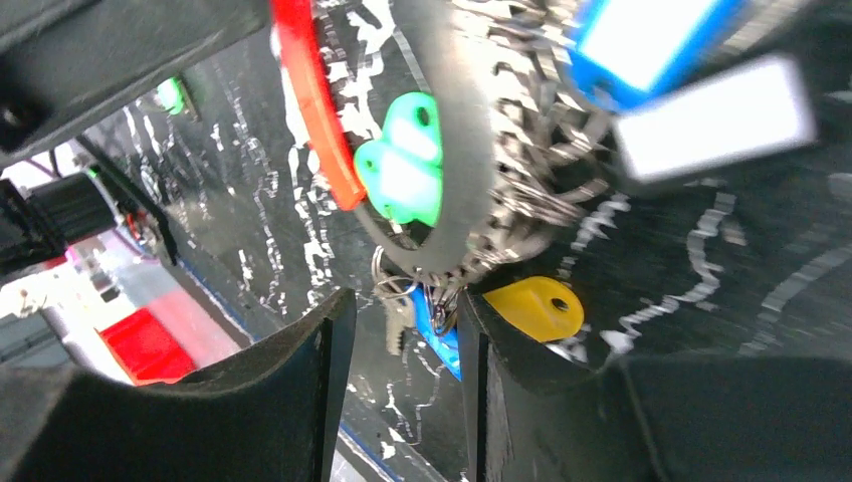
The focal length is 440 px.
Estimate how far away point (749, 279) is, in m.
0.093
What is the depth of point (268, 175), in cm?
21.2
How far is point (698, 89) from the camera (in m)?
0.082
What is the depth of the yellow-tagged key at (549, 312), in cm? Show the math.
Real size ≈ 2.4 cm
Opposite edges: (510, 285), (577, 332)
Apparent size = sqrt((577 - 510)^2 + (332 - 285)^2) = 82 px
Depth = focal length * real size / apparent size = 440 * 2.4 / 82 = 12.9 cm
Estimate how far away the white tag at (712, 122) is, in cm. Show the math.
Real size ≈ 1.7 cm
Opposite edges: (701, 82), (725, 164)
Apparent size = sqrt((725 - 701)^2 + (164 - 82)^2) = 85 px
Depth = focal length * real size / apparent size = 440 * 1.7 / 85 = 8.8 cm
